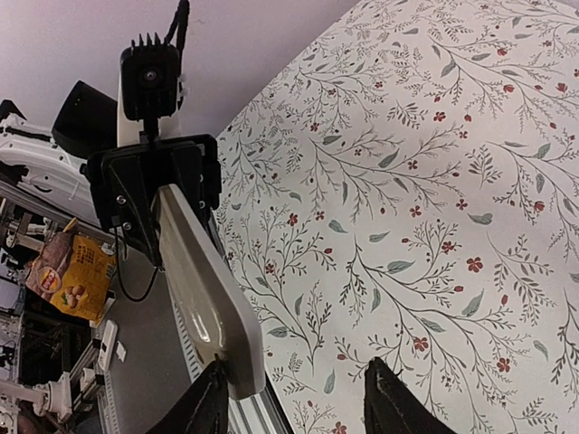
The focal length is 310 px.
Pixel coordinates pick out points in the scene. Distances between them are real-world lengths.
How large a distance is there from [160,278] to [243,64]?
20.15 inches

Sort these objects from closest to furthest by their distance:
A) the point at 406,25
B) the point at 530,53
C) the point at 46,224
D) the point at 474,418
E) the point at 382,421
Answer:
the point at 382,421 → the point at 474,418 → the point at 530,53 → the point at 406,25 → the point at 46,224

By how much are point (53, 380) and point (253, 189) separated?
11.961ft

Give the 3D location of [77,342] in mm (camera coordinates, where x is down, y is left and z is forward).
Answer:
(1501, 2523, 2833)

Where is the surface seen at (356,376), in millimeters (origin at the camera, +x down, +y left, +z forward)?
(174, -71, 298)

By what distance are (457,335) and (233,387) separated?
9.65 inches

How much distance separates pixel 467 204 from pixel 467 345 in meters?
0.15

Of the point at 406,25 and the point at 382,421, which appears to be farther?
the point at 406,25

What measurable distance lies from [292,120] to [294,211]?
0.611 feet

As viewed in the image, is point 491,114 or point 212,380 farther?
point 491,114

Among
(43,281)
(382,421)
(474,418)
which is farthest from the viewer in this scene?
(43,281)

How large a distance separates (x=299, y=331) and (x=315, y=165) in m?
0.24

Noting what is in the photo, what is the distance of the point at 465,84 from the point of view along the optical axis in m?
0.35

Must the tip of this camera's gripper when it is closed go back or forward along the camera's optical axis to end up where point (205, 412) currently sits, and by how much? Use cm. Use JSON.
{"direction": "back", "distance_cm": 2.5}

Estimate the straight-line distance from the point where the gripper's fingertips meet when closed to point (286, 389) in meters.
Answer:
0.30

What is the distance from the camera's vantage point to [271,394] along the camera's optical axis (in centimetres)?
35.0

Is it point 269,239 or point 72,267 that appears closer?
point 269,239

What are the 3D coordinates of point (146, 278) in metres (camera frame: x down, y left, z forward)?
(0.145, 0.334, 0.650)

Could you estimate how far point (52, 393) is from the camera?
67.0 centimetres

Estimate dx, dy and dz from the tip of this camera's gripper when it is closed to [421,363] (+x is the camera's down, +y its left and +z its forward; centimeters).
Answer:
(9.5, -12.8, 17.1)

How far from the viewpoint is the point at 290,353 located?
35.9 cm

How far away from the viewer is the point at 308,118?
511 mm

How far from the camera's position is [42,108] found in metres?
0.49

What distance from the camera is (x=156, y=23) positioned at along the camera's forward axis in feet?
1.67

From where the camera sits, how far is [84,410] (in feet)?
2.20

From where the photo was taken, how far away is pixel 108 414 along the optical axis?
0.57 meters

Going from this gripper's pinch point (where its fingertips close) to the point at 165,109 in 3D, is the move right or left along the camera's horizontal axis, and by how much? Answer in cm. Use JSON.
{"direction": "left", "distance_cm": 8.3}
